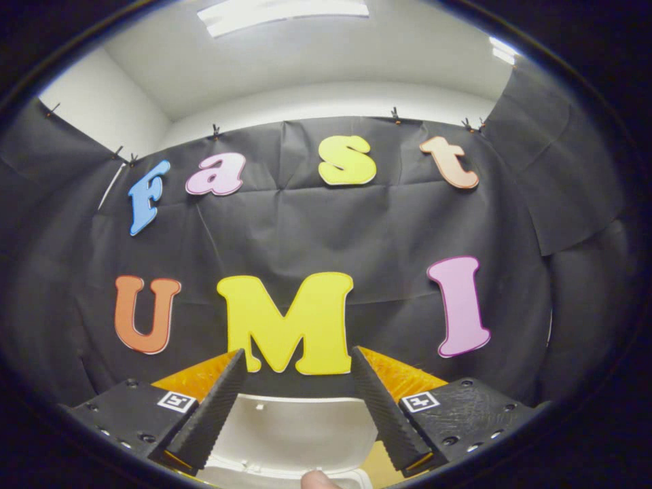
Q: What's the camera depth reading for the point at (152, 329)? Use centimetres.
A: 45.4 cm
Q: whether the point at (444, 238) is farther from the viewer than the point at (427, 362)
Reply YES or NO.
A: YES
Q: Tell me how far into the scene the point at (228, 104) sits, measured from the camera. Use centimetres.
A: 130.4 cm
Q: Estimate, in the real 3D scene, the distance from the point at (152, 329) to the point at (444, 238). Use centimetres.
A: 92.2 cm
